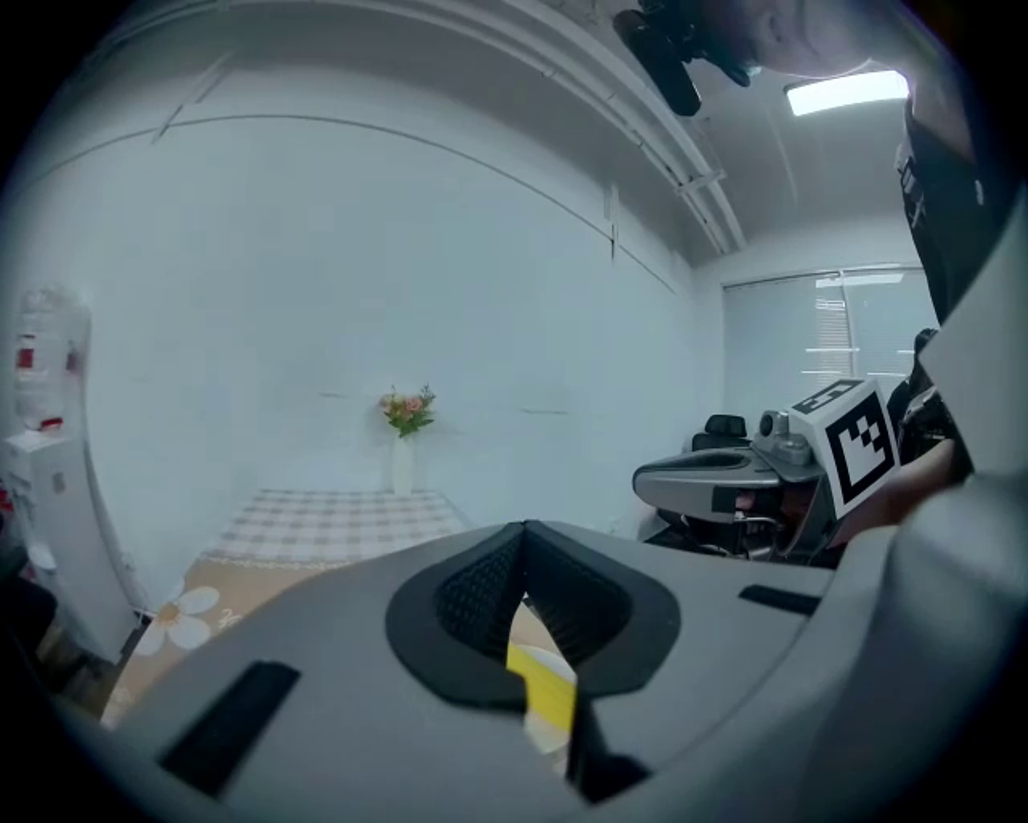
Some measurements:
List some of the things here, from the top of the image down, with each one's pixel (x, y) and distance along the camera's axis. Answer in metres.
- black office chair: [722, 431]; 1.577 m
- white flower vase: [402, 447]; 0.719 m

